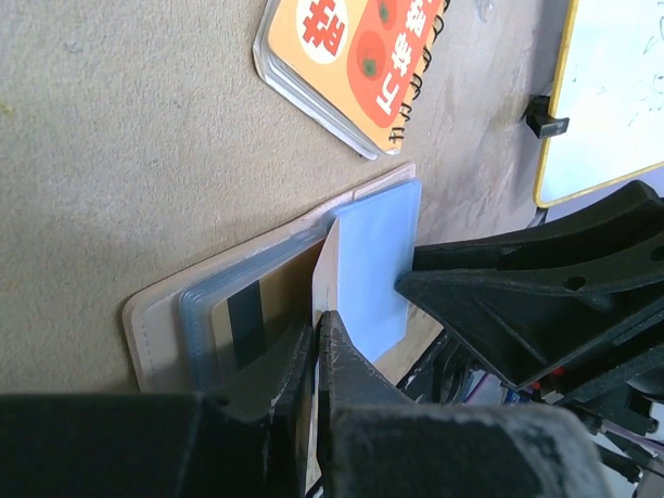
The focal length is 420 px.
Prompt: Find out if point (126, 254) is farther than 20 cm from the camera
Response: no

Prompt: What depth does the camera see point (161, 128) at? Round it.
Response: 10 cm

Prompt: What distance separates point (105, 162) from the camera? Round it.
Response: 9 cm

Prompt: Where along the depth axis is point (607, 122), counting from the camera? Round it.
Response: 40 cm

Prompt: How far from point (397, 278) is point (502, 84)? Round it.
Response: 19 cm

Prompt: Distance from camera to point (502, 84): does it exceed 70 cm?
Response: no

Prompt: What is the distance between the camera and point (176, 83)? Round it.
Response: 10 cm

